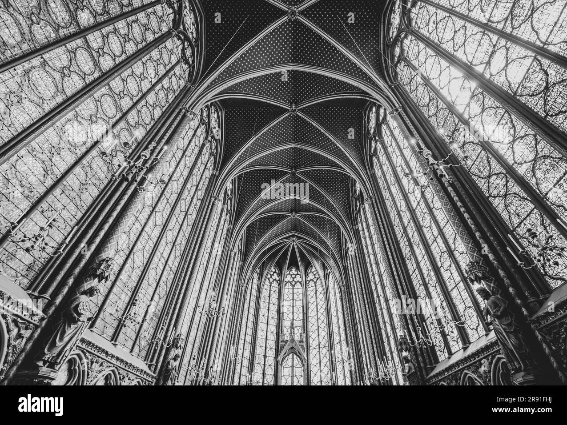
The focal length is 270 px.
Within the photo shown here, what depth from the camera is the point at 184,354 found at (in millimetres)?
12386

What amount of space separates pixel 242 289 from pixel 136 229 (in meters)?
14.7

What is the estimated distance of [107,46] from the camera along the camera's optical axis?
26.6 ft

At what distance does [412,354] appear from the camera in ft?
31.9

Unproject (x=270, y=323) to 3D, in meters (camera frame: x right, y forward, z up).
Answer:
(-1.20, 24.38, -10.04)

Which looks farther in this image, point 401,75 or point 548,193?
point 401,75

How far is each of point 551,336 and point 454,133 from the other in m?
5.85

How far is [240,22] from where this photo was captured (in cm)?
1295

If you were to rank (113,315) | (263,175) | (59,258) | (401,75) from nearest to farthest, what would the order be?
(59,258), (113,315), (401,75), (263,175)

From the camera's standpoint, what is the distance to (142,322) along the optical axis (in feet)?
31.3

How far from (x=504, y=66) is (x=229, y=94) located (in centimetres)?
1174

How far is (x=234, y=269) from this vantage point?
2041 centimetres

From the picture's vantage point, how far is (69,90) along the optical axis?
684 cm

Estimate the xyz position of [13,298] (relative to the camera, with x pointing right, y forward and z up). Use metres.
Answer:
(-5.05, 5.09, -1.62)

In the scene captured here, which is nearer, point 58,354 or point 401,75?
point 58,354

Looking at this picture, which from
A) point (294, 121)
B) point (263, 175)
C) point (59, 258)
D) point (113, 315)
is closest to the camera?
point (59, 258)

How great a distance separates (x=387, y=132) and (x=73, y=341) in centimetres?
1450

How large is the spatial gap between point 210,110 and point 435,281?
13789 mm

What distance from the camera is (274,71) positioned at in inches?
562

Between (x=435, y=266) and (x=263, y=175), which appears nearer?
(x=435, y=266)

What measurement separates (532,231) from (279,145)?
14.8 m

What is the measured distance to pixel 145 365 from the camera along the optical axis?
9.49 meters
